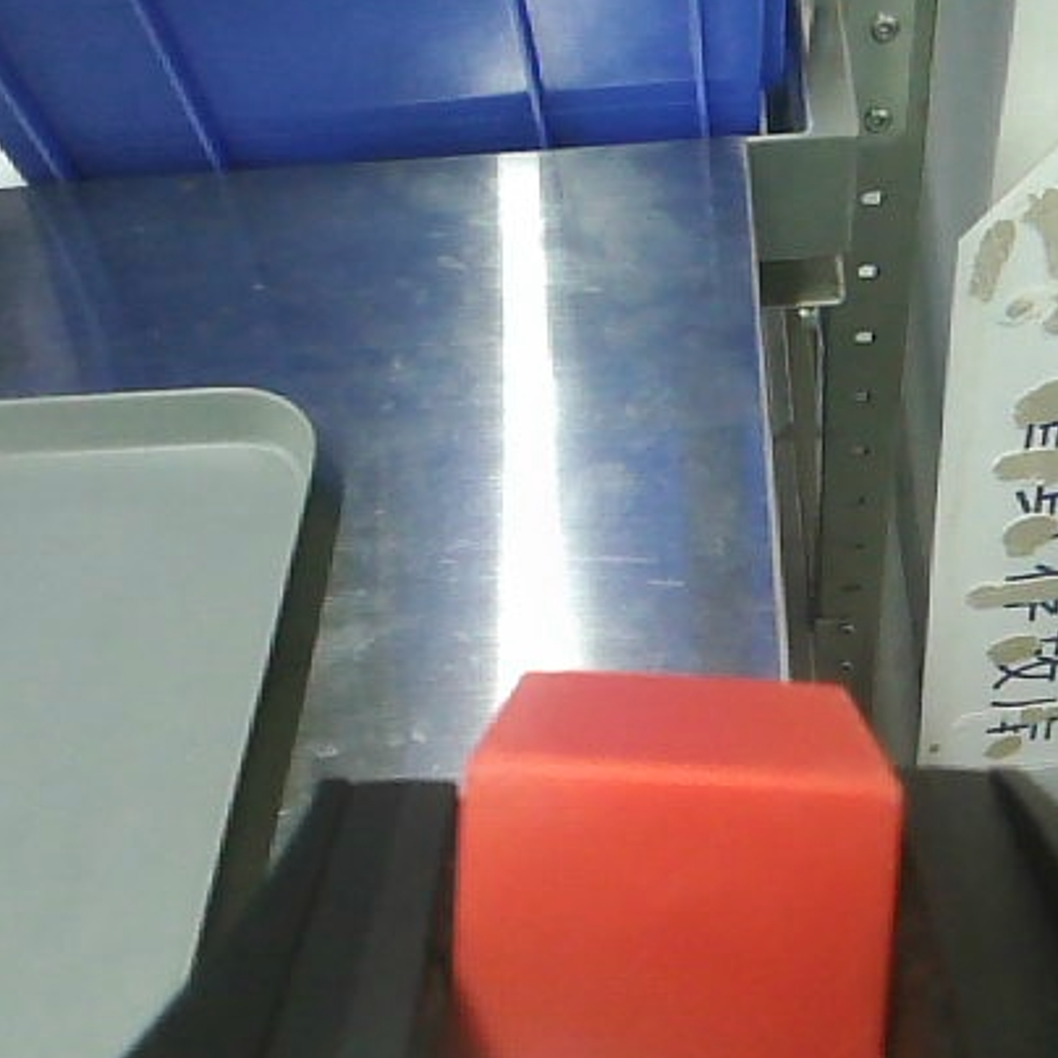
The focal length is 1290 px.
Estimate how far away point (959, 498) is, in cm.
92.6
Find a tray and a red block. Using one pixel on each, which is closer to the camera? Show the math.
Tray: at (58, 569), depth ~ 38.4 cm
Red block: at (682, 841), depth ~ 9.2 cm
Depths: 9.2 < 38.4
Closer to the camera: red block
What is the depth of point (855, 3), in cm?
61.2
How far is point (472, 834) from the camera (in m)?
0.09
